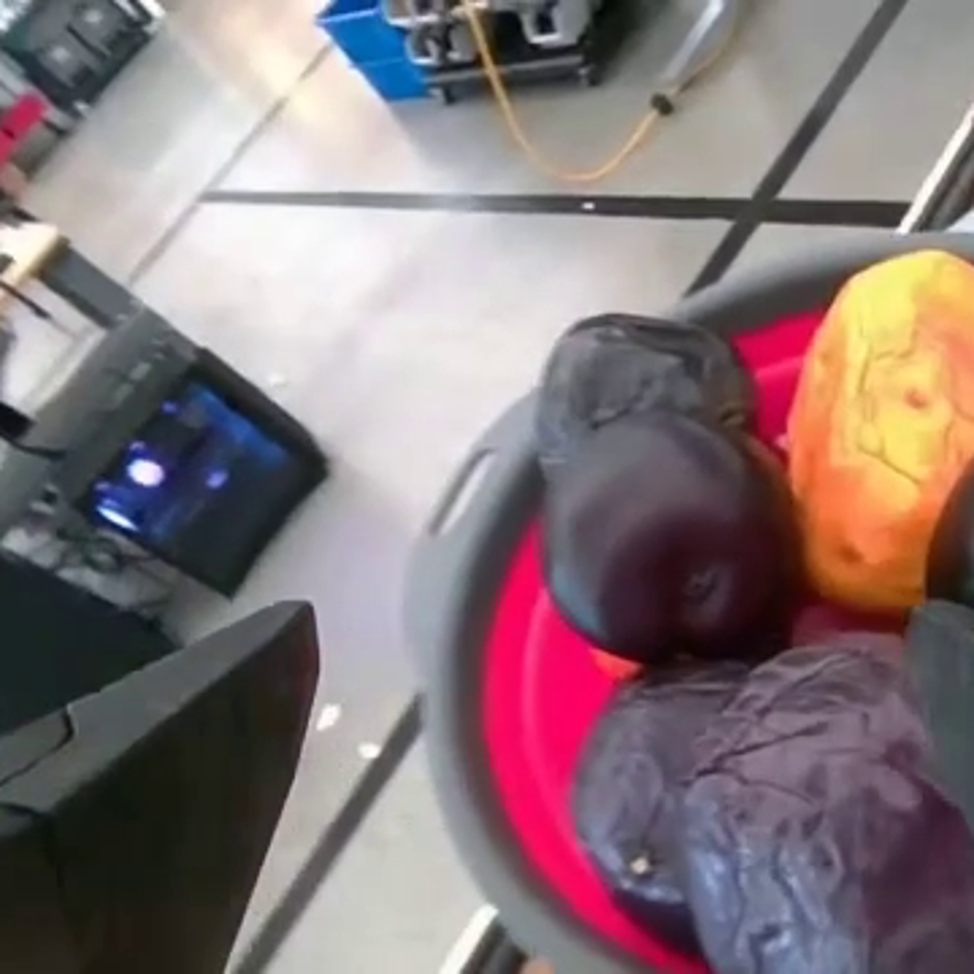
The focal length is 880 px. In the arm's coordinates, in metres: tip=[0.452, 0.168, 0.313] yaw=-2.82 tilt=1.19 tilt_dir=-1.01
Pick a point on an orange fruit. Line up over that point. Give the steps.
Orange fruit: pixel (910, 418)
Spot straight below the gripper: (748, 786)
Offset right in the image ≈ 0.043 m
Offset up in the image ≈ 0.073 m
Image right, in the arm's axes = (cos(yaw), sin(yaw)) = (cos(-2.82), sin(-2.82)) = (-0.949, -0.316)
Image up, in the arm's axes = (-sin(yaw), cos(yaw)) = (0.316, -0.949)
Move = offset right × image right + offset up × image up = 0.043 × (-0.949, -0.316) + 0.073 × (0.316, -0.949) = (-0.018, -0.083) m
Goal = tip + move = (0.452, 0.168) + (-0.018, -0.083) = (0.434, 0.085) m
Length of the move = √((-0.018)² + (-0.083)²) = 0.085 m
Already lined up (within 0.02 m)? 0.085 ≥ 0.02, so no
